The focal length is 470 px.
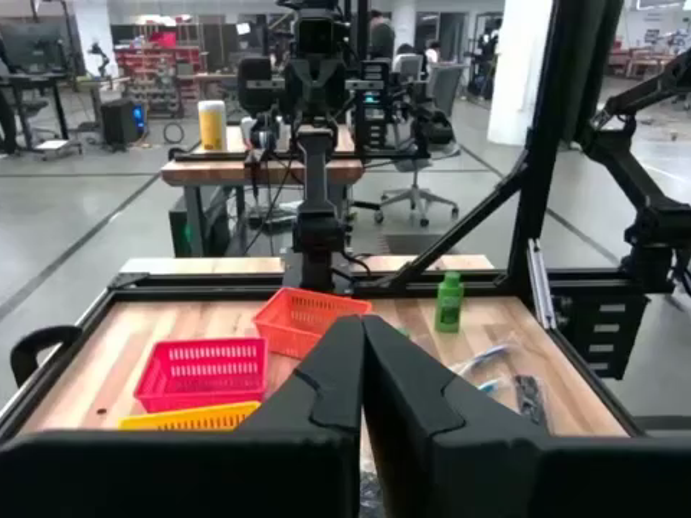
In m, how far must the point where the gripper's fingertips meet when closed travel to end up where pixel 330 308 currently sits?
0.624

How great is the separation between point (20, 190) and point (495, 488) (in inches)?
205.99

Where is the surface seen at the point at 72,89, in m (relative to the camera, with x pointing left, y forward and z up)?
(2.979, 4.902, 1.848)

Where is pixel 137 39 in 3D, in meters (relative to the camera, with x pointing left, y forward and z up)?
(2.060, 4.491, 2.173)

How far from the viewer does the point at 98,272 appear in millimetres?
2705

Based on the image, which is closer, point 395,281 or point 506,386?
point 506,386

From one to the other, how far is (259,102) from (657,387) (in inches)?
82.33

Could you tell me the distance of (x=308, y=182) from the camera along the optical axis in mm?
811

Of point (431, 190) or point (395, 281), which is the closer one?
point (395, 281)

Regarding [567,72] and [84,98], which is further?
[84,98]

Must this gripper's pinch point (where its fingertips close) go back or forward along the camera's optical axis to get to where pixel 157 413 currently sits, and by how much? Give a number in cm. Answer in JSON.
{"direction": "forward", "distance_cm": 37.5}

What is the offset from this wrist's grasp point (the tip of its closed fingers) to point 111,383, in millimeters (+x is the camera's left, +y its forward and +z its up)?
(322, 503, -149)

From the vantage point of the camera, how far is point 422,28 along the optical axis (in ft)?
16.052

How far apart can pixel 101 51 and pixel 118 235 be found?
7.936 feet

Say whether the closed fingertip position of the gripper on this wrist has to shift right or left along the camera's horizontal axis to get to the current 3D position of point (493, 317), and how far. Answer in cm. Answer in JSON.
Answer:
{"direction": "right", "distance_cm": 23.9}

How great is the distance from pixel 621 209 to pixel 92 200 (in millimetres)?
4369

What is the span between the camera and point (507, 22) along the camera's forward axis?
4713mm

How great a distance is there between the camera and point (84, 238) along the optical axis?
3191 mm

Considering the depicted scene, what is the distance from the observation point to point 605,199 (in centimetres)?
393.2

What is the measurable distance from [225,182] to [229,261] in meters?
0.854

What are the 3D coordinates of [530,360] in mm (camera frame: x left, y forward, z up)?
(-263, 681, -145)

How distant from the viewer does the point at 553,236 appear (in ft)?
10.580

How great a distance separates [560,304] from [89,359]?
79.2 cm

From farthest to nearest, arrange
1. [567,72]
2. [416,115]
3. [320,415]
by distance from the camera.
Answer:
[416,115], [567,72], [320,415]

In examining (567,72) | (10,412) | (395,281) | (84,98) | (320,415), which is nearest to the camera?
(320,415)

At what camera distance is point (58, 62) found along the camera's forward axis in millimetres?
4333

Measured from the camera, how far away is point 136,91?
472.5 cm
